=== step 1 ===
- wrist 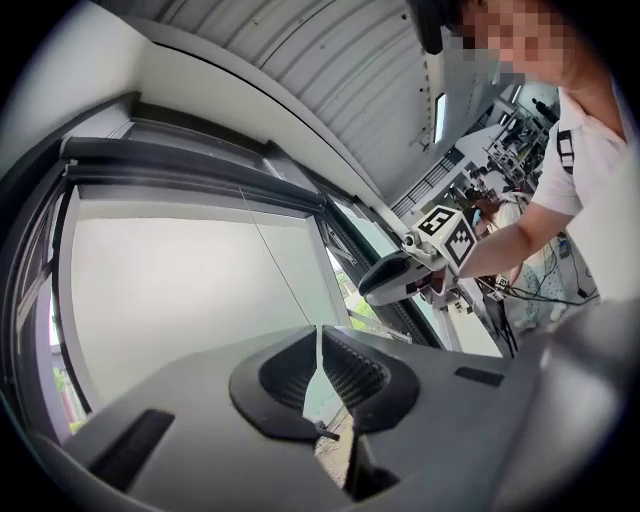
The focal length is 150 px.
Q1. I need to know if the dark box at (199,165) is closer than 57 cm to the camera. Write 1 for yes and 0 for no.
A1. 1

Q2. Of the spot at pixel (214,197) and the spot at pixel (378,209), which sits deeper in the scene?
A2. spot at pixel (378,209)

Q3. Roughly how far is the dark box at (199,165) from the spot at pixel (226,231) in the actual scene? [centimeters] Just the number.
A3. 18.8

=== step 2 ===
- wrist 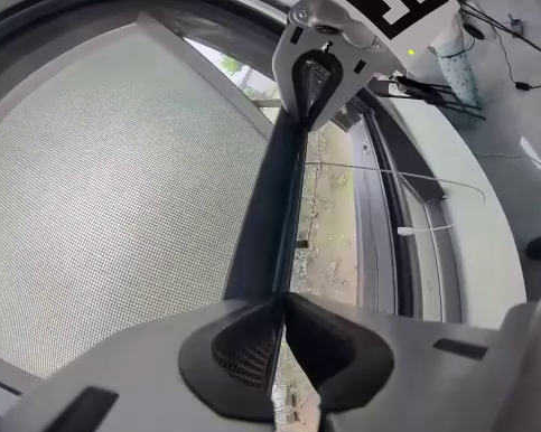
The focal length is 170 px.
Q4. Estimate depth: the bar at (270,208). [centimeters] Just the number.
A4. 13.1

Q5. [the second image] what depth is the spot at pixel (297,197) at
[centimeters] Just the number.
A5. 14.0

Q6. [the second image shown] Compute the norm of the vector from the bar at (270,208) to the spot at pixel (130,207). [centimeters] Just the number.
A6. 27.9

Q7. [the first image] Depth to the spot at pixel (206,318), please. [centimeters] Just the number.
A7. 27.9

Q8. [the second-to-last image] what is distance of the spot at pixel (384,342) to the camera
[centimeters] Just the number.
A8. 7.3

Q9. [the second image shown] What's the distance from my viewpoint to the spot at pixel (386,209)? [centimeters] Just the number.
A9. 26.6

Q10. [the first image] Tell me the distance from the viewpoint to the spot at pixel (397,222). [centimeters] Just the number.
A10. 291.6

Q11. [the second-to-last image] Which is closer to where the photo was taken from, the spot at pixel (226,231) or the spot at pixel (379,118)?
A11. spot at pixel (226,231)

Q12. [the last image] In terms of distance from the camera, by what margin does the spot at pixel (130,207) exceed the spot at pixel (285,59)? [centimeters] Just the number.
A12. 13.2

